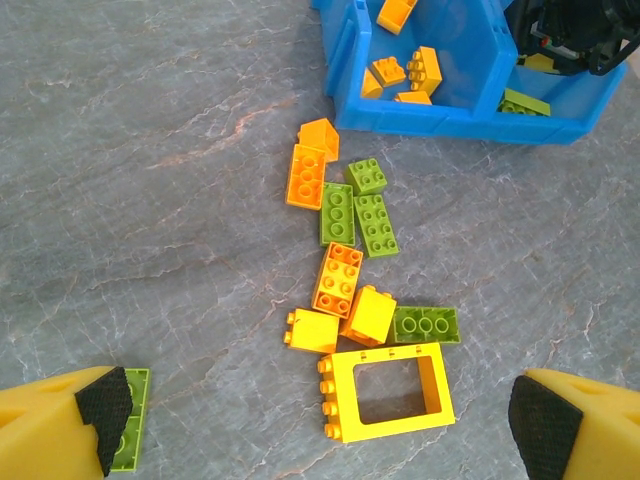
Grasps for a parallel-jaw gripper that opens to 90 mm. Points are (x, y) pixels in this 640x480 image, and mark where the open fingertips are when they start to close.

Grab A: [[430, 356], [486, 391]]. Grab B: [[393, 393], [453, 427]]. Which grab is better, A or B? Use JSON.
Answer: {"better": "B", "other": "finger_hits_object"}

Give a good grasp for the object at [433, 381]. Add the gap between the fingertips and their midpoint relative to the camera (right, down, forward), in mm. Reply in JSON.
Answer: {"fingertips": [[375, 392], [432, 453]], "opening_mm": 67, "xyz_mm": [74, 151, 325]}

